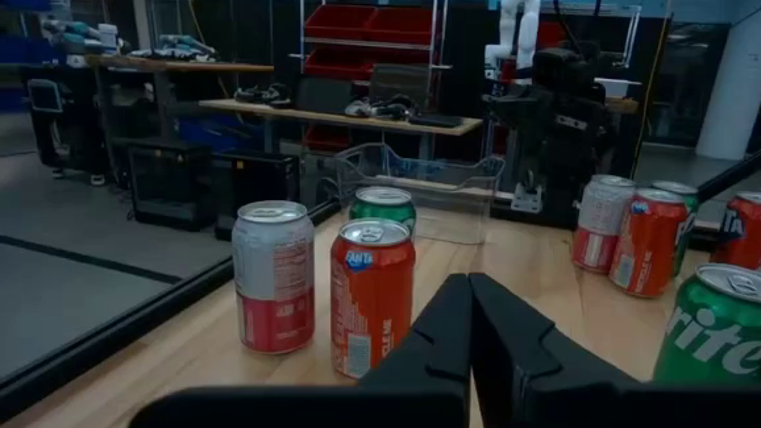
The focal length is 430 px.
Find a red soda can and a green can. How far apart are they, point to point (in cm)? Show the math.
Red soda can: at (651, 235), depth ~ 48.4 cm
Green can: at (730, 325), depth ~ 26.6 cm
Difference across the image ~ 8.2 cm
Depth difference = 48.4 - 26.6 = 21.8 cm
Total distance = sqrt(difference across the image**2 + depth difference**2) = sqrt(8.2**2 + 21.8**2) = 23.3 cm
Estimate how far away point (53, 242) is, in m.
2.46
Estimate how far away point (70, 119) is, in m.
3.41
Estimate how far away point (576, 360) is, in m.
0.06
